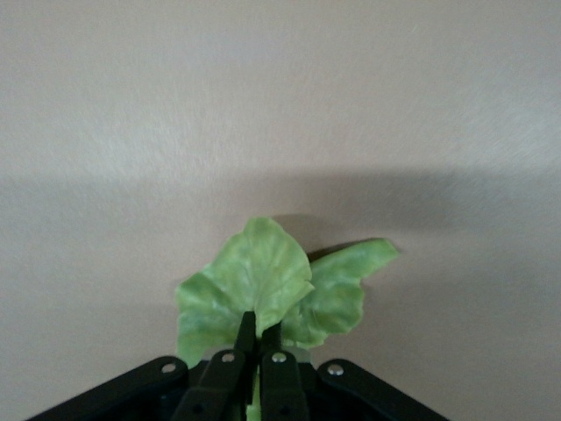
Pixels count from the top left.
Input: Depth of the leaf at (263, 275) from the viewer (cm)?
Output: 15 centimetres
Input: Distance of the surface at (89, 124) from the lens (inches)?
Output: 6 inches
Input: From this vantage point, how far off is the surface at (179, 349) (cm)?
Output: 16 centimetres
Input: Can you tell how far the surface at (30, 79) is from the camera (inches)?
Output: 6 inches
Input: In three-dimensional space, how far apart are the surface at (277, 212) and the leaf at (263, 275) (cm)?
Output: 3 centimetres
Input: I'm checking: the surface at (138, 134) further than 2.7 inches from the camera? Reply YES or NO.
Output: YES
